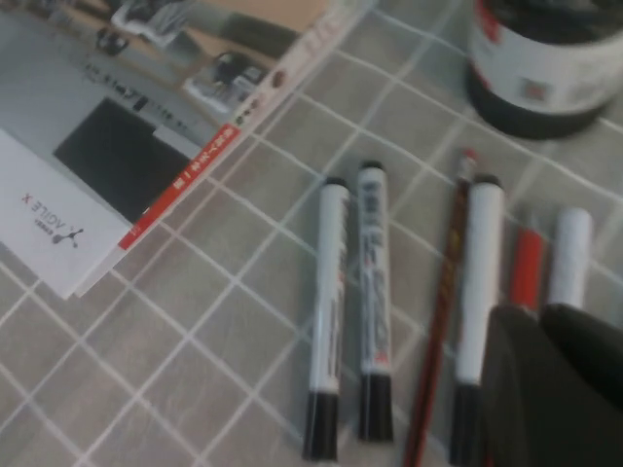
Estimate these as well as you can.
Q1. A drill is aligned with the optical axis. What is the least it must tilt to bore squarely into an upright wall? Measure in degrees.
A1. 66

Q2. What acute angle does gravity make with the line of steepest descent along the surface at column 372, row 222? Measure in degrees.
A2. 78

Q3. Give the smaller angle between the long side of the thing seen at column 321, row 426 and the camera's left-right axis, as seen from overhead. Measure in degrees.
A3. 86

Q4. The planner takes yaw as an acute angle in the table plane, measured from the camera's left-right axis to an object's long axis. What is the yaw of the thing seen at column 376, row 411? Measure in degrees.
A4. 88

